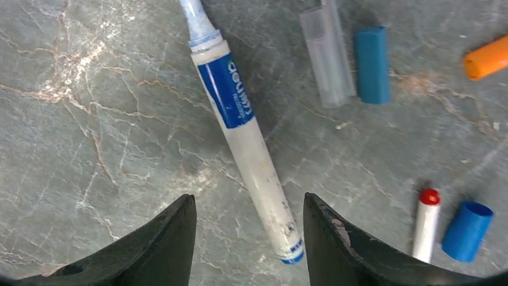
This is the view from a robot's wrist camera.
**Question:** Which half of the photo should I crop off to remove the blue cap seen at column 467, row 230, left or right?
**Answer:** Right.

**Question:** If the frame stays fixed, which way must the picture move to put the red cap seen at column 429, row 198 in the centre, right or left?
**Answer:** Left.

